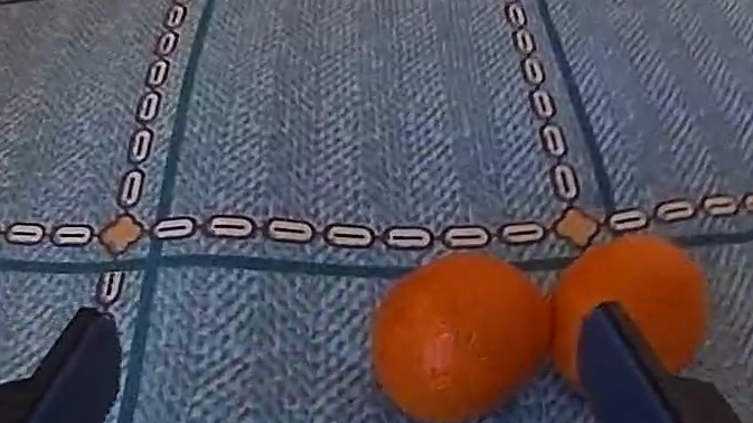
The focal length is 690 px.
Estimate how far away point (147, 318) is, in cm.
16.2
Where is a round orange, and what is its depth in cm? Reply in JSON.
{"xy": [464, 326], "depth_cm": 12.9}
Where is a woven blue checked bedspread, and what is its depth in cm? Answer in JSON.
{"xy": [203, 103], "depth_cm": 21.5}
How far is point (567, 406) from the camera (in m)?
0.146
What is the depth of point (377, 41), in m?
0.241
